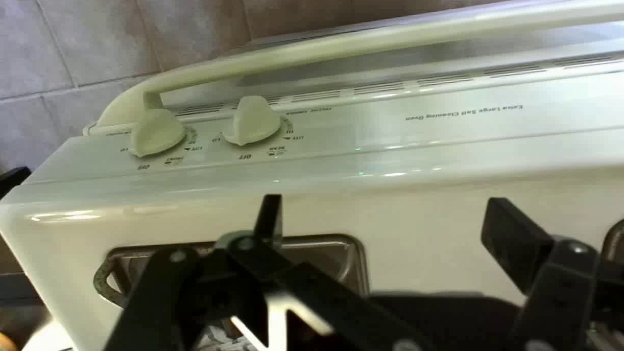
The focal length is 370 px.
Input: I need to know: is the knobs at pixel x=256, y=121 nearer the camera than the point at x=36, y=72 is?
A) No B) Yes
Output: B)
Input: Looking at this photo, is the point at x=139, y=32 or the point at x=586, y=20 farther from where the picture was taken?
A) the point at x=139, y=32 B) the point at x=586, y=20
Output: A)
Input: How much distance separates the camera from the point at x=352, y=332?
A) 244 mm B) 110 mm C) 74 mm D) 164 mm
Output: C)
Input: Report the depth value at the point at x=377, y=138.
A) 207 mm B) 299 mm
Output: B)
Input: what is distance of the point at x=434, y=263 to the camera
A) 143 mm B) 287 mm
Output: B)
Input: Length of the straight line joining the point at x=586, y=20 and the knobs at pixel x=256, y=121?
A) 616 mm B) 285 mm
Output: B)
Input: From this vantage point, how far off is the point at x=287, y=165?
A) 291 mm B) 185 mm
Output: A)
